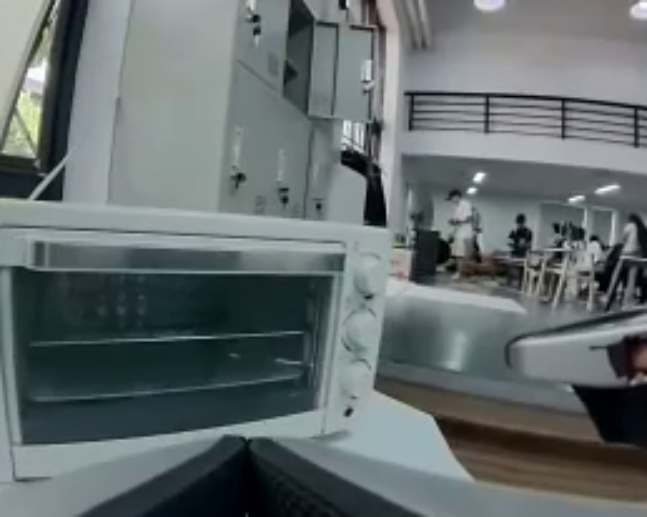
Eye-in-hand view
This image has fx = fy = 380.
Query: Of the point at (x=131, y=292) and the point at (x=550, y=36), which has the smaller depth?
Result: the point at (x=131, y=292)
Query: Which is closer: the point at (x=522, y=405), the point at (x=324, y=395)?
Result: the point at (x=324, y=395)
Query: Looking at this photo, what's the depth of the point at (x=43, y=89) in meters?
Result: 1.02 m
Query: Report the depth value at the point at (x=490, y=269). Use meters.
Result: 6.13 m
Query: Say the depth of the point at (x=422, y=362). Use meters.
Result: 2.17 m
